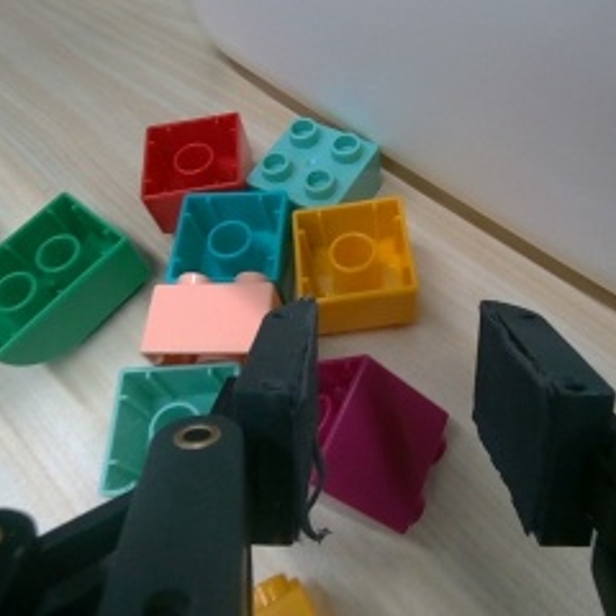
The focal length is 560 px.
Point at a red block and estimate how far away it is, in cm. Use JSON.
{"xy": [198, 160], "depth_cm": 18.3}
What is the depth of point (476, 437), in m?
0.15
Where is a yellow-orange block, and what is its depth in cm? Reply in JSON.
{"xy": [352, 250], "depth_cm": 15.9}
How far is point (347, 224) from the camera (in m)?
0.16
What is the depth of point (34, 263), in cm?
17.1
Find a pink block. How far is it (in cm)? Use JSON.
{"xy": [206, 314], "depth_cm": 13.8}
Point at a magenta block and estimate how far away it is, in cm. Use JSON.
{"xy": [383, 424], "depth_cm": 11.0}
